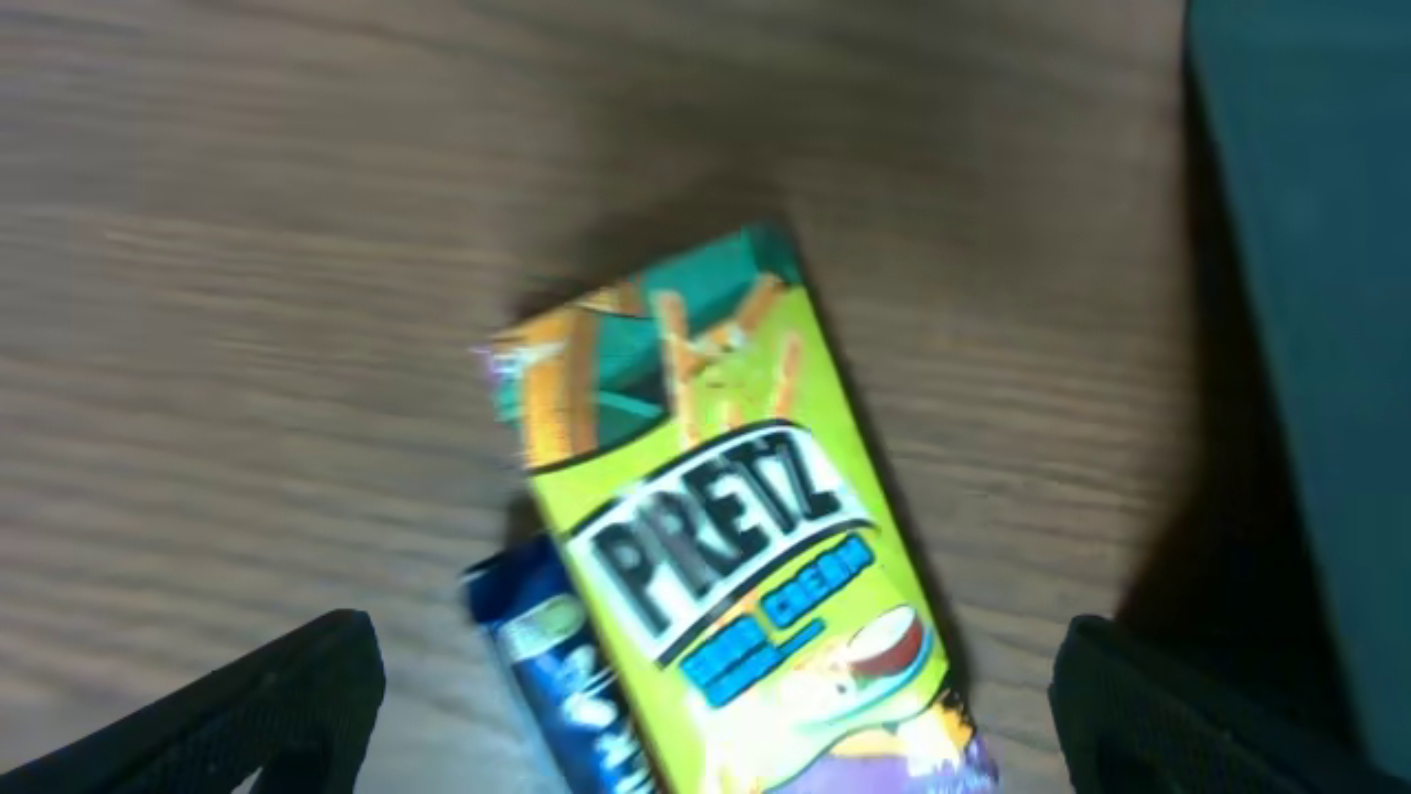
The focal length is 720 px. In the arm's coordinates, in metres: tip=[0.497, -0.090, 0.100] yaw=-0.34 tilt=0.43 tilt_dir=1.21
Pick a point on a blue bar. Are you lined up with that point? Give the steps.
Blue bar: at (554, 689)
Where the gripper would land: (703, 533)
Gap right in the picture ≈ -0.037 m
Gap up in the picture ≈ -0.041 m
Picture right, in the arm's axes = (cos(yaw), sin(yaw)) = (cos(-0.34), sin(-0.34)) = (0.943, -0.333)
Picture up, in the arm's axes = (-sin(yaw), cos(yaw)) = (0.333, 0.943)
Move = gap right × picture right + gap up × picture up = -0.037 × (0.943, -0.333) + (-0.041) × (0.333, 0.943) = (-0.049, -0.026) m
Target = tip + move = (0.497, -0.090) + (-0.049, -0.026) = (0.448, -0.116) m
Distance to move = √((-0.049)² + (-0.026)²) = 0.055 m
Lined up (within 0.02 m)? 0.055 ≥ 0.02, so no
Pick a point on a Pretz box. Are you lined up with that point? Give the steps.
Pretz box: at (728, 554)
Where the gripper would land: (703, 533)
Gap right in the picture ≈ 0.006 m
Gap up in the picture ≈ -0.005 m
Picture right, in the arm's axes = (cos(yaw), sin(yaw)) = (cos(-0.34), sin(-0.34)) = (0.943, -0.333)
Picture up, in the arm's axes = (-sin(yaw), cos(yaw)) = (0.333, 0.943)
Move = gap right × picture right + gap up × picture up = 0.006 × (0.943, -0.333) + (-0.005) × (0.333, 0.943) = (0.004, -0.007) m
Target = tip + move = (0.497, -0.090) + (0.004, -0.007) = (0.501, -0.097) m
Distance to move = √(0.004² + (-0.007)²) = 0.008 m
Lined up (within 0.02 m)? 0.008 < 0.02, so yes
